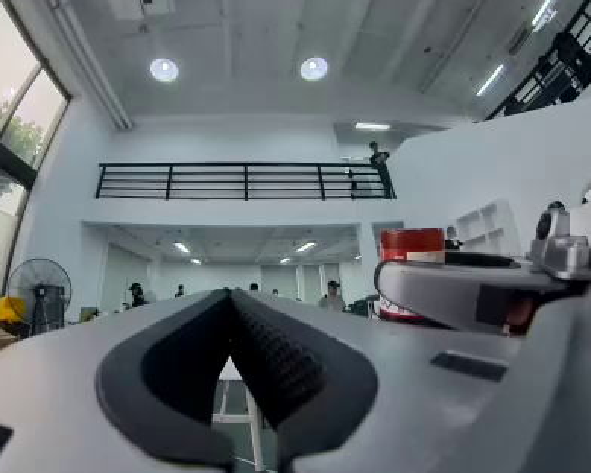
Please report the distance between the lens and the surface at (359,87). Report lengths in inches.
Roughly 217.8 in.
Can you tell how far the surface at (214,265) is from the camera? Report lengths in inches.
Roughly 293.4 in.
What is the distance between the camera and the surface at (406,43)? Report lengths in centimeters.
Roughly 424.7 cm.
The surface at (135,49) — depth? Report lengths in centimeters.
Roughly 281.9 cm.
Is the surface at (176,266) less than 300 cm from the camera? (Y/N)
N.
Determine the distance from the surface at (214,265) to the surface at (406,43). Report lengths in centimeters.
Roughly 830.8 cm.
